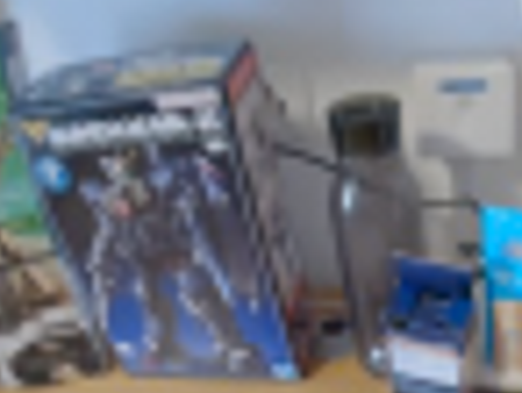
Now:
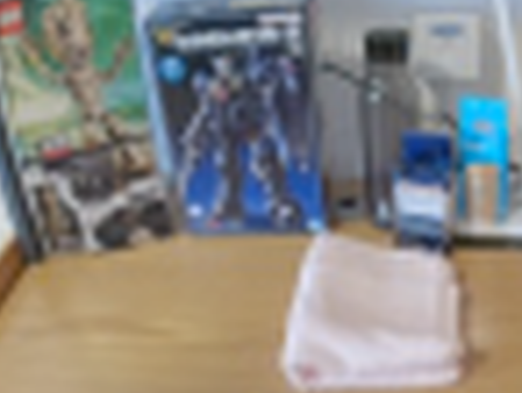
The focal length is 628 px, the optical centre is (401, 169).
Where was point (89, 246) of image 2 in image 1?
[7, 382]
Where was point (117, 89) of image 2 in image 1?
[2, 195]
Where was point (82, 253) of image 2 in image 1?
[1, 389]
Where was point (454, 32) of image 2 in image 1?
[473, 88]
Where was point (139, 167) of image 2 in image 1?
[46, 294]
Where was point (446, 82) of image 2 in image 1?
[466, 159]
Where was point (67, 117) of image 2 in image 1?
out of view
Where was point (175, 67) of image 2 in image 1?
[56, 172]
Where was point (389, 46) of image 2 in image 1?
[370, 127]
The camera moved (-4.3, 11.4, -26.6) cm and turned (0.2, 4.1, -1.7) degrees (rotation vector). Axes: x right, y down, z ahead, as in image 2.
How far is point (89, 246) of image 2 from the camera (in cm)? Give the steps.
In image 1: (7, 382)
Lens distortion: too large to triangulate
Depth by eye ≈ 78.4 cm
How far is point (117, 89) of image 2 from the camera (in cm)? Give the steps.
In image 1: (2, 195)
Lens distortion: too large to triangulate
Depth by eye ≈ 72.6 cm
